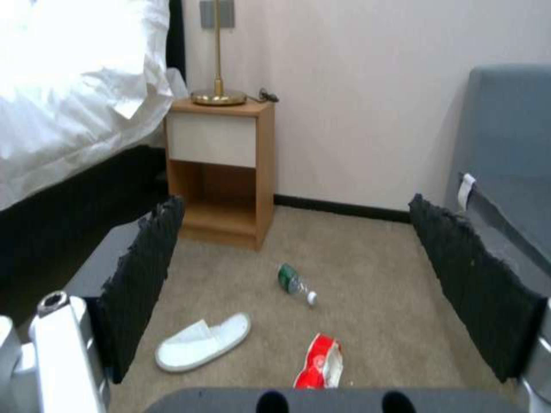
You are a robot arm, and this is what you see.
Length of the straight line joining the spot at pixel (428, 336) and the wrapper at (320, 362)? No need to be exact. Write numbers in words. Thirty-six centimetres
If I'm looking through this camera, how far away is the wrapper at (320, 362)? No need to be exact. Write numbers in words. Seventy-two centimetres
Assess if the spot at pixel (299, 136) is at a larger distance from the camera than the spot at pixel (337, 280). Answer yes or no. Yes
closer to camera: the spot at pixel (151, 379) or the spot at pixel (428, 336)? The spot at pixel (151, 379)
